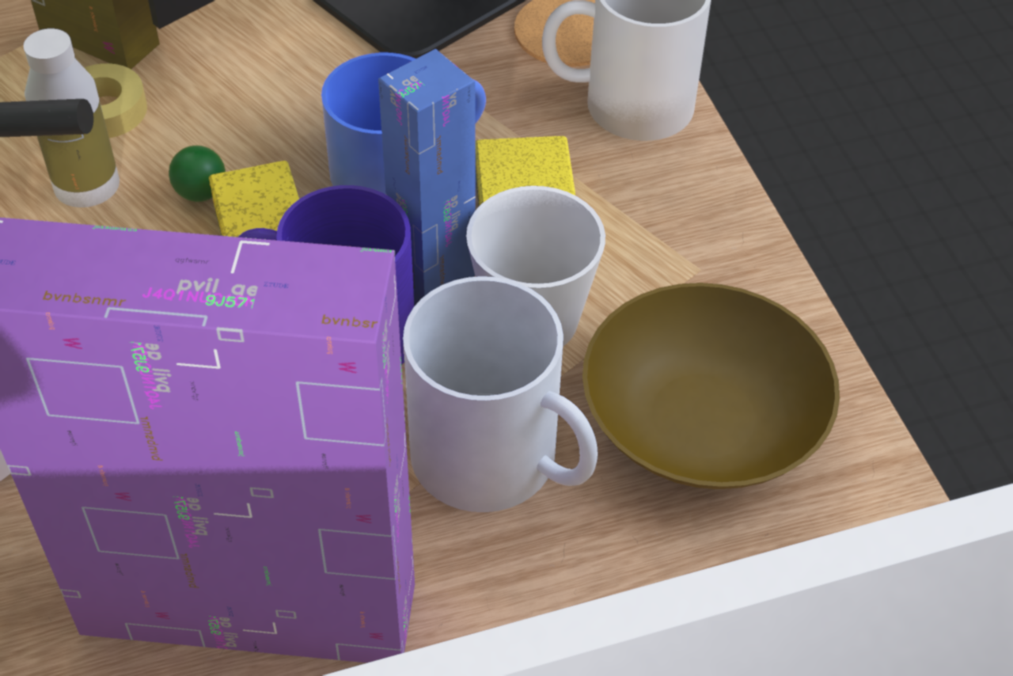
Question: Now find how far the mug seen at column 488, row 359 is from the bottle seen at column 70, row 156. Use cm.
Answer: Roughly 33 cm in a straight line.

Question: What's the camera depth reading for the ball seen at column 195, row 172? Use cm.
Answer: The ball seen at column 195, row 172 sits about 104 cm away.

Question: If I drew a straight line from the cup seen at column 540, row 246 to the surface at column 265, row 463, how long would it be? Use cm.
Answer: Straight line: 35 cm.

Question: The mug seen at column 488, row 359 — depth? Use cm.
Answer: Roughly 93 cm from the viewpoint.

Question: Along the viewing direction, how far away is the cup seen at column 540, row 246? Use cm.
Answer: Estimated at 100 cm.

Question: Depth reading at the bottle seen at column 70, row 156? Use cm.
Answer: Its depth is about 103 cm.

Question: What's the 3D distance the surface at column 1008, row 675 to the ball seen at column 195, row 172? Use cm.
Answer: Estimated: 62 cm.

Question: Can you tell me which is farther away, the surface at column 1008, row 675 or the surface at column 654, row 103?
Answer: The surface at column 654, row 103, I'd say.

